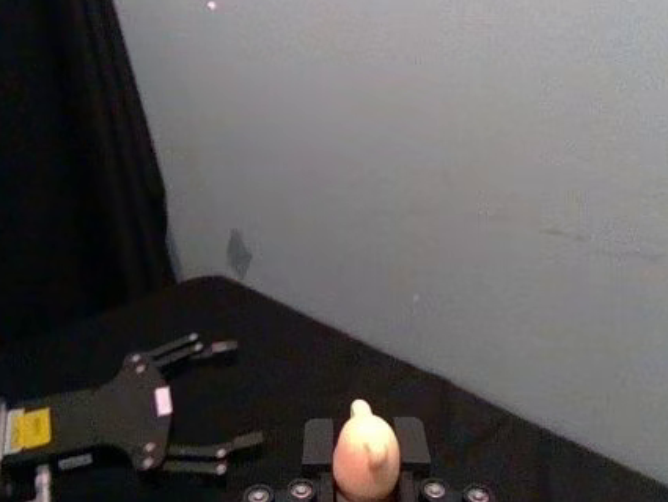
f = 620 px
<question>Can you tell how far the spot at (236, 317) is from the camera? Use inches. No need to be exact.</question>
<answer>31 in</answer>
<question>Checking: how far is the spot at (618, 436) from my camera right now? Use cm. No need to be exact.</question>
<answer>48 cm</answer>
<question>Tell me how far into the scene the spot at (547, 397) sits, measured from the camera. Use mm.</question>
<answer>518 mm</answer>
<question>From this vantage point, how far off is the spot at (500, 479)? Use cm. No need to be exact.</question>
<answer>47 cm</answer>
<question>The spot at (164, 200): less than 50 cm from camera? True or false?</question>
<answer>false</answer>
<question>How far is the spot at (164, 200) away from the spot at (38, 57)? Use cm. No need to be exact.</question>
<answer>27 cm</answer>
